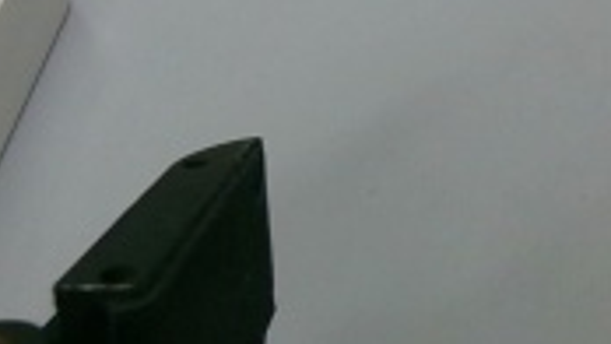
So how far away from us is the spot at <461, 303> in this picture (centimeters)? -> ~19.8 centimeters
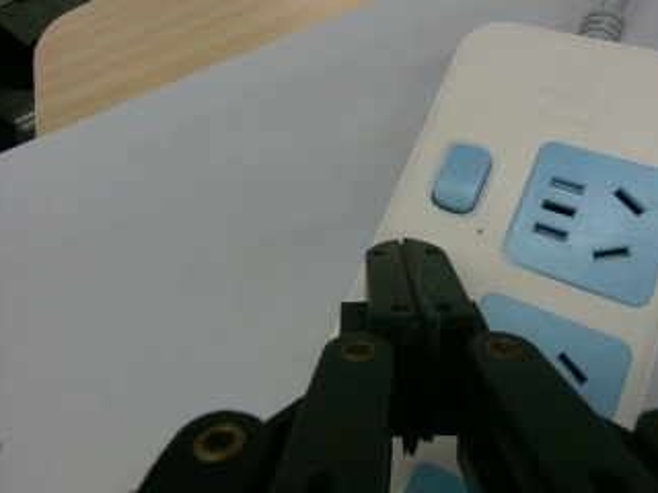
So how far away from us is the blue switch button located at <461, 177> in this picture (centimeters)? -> ~11.2 centimeters
